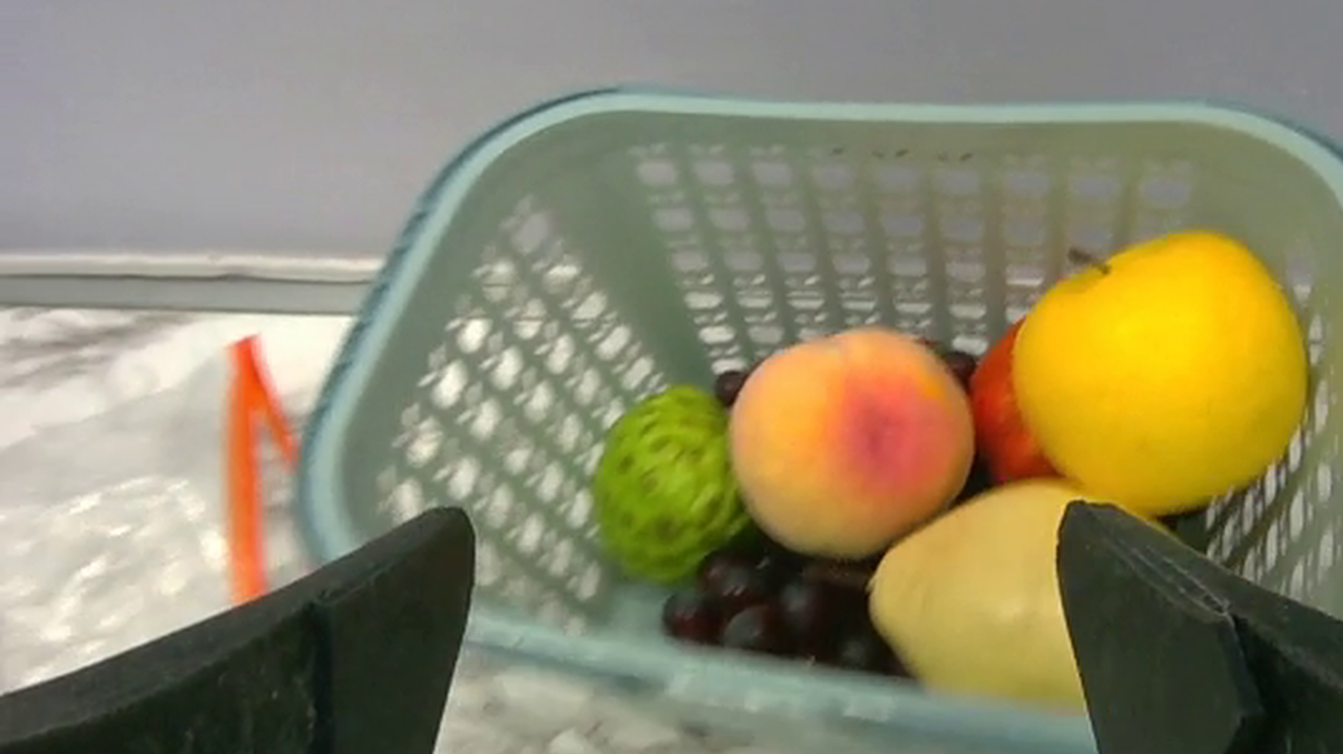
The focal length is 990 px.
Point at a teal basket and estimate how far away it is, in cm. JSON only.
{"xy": [453, 395], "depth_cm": 33.0}
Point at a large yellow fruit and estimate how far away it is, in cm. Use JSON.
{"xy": [1160, 370], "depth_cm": 25.6}
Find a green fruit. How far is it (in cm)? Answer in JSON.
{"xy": [665, 483], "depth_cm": 36.5}
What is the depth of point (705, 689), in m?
0.231
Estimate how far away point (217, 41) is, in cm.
44.3
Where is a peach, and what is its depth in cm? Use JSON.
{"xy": [846, 441], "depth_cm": 30.4}
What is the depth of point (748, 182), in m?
0.354
